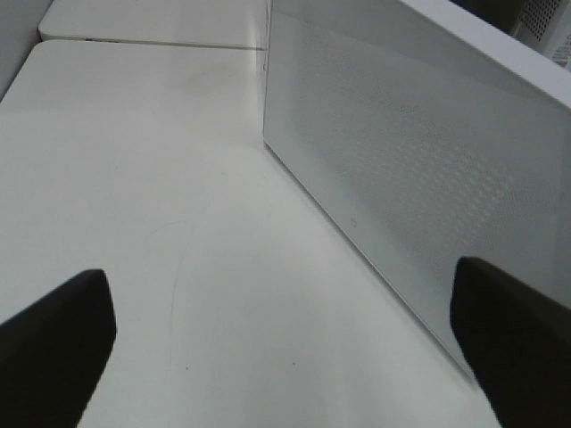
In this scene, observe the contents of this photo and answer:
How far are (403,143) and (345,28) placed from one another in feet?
0.333

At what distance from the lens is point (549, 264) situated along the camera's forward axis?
0.266m

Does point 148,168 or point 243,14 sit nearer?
point 148,168

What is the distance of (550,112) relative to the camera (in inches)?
9.19

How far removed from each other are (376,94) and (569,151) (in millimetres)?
148

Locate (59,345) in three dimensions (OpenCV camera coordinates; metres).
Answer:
(-0.048, 0.032, 0.095)

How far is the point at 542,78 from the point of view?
0.781ft

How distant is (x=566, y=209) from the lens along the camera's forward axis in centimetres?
24.5

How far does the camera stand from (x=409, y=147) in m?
0.335

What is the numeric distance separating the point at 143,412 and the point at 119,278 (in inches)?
4.93

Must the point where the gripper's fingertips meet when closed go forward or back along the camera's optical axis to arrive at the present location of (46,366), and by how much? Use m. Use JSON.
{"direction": "back", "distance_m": 0.030}

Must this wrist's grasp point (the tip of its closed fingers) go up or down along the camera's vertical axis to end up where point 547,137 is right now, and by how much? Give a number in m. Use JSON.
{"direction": "up", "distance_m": 0.062}

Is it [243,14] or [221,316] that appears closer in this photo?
[221,316]

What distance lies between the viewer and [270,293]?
1.375 ft

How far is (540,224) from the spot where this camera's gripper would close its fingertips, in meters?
0.208

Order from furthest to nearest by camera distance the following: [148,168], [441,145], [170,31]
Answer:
[170,31] > [148,168] > [441,145]

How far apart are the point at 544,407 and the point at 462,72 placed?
22.8 centimetres

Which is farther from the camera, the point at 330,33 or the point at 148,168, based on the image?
the point at 148,168

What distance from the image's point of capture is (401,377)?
0.375 m

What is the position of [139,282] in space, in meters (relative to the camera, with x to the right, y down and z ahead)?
(-0.136, 0.083, 0.417)

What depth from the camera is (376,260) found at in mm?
433

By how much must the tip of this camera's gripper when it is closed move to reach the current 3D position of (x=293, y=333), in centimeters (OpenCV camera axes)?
(0.9, 9.3, 27.3)

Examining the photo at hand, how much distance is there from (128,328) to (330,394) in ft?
0.593

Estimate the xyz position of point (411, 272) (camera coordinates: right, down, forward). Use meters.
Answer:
(0.113, 0.069, 0.390)

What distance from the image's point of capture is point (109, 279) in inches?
16.43

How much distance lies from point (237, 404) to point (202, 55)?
0.519 meters

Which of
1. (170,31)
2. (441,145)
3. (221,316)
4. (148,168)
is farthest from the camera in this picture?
(170,31)
